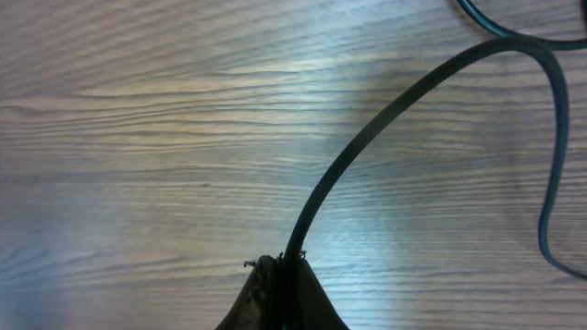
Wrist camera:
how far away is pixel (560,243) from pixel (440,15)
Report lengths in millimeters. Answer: Straight line: 171 millimeters.
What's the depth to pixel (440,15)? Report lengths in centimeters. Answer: Approximately 17.0 centimeters.
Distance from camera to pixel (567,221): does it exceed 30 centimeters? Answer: nope
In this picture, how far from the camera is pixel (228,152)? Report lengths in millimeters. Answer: Around 234 millimeters.
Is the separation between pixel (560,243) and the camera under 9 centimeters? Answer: nope
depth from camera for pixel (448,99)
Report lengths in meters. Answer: 0.185 meters.
